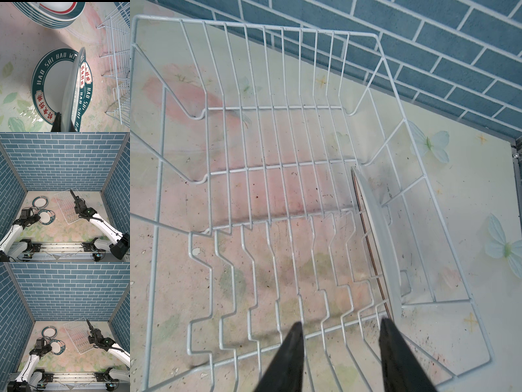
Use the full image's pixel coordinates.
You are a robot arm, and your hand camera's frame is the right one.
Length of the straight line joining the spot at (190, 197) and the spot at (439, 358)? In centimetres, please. Roughly 42.6 cm in a straight line.
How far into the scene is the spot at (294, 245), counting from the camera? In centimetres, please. Depth: 33.3 cm.
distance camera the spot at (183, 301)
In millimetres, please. The depth is 286 mm.
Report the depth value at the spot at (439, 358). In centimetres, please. The depth is 30.2 cm.
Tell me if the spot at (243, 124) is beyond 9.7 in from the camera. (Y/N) Y
